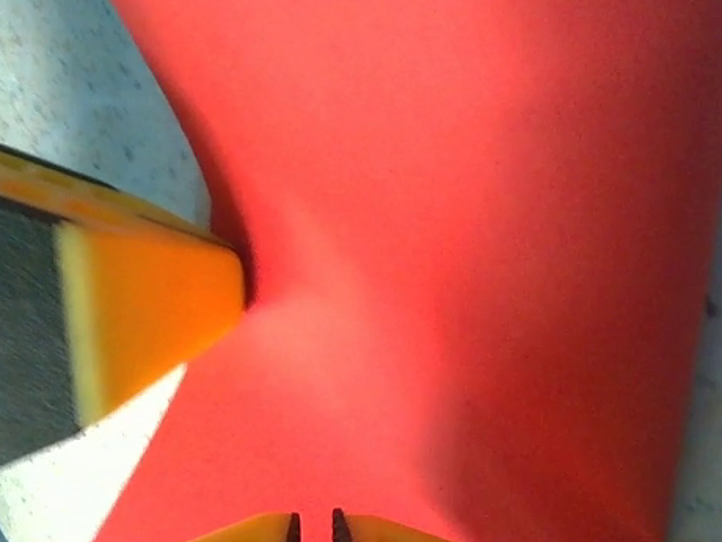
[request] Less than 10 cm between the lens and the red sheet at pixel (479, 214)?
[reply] Yep.
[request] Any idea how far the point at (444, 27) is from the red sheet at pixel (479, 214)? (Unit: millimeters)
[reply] 25 mm.
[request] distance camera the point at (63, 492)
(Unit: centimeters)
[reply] 25.0 cm.
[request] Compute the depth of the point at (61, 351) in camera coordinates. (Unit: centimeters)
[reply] 9.3 cm.
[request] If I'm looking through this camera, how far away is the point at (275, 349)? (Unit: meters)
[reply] 0.122 m.
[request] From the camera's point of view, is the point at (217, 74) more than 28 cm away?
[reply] Nope.
